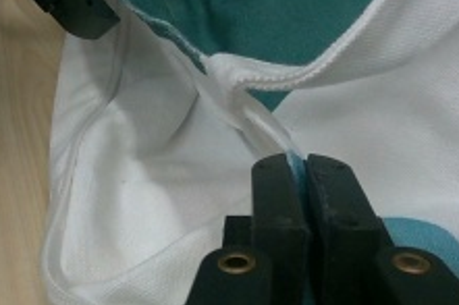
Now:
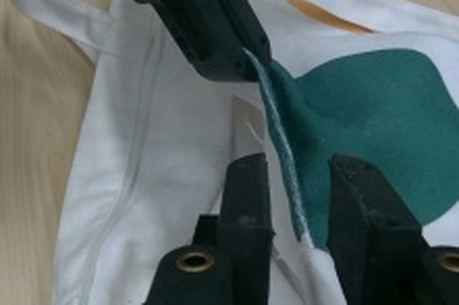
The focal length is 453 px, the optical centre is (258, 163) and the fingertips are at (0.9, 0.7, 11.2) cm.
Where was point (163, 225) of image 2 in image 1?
[141, 126]
